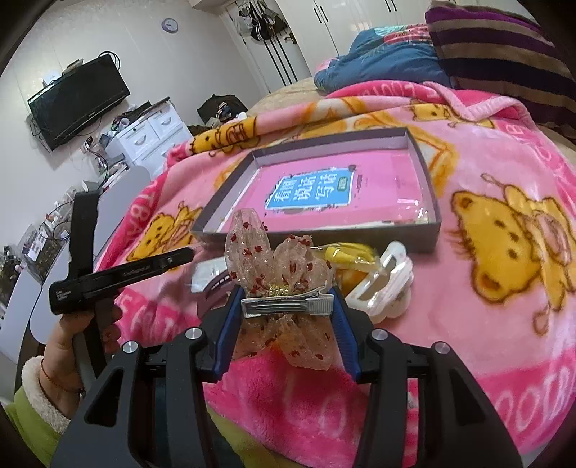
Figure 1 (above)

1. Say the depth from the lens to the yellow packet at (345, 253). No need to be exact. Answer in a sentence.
It's 18 cm away.
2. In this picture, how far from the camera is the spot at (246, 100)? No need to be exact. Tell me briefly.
Approximately 262 cm.
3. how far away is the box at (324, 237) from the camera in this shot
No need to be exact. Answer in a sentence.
The camera is 21 cm from the box at (324, 237).
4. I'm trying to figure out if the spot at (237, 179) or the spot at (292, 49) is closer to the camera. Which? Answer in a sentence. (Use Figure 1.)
The spot at (237, 179) is closer.
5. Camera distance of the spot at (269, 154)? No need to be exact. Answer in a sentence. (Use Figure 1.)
The depth is 42 cm.
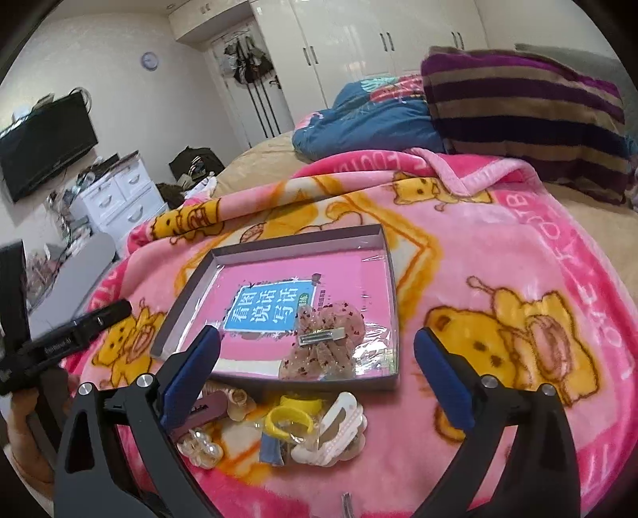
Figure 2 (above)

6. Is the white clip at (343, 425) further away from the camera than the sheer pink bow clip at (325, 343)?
no
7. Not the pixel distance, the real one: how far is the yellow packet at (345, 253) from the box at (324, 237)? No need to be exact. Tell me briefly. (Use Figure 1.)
Best guess: 4 cm.
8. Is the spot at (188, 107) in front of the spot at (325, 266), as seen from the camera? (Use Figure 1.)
no
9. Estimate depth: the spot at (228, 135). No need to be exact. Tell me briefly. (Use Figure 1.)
52 cm, roughly.
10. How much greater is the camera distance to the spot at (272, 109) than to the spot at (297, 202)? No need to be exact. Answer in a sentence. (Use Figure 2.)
The spot at (272, 109) sits 217 cm further back.
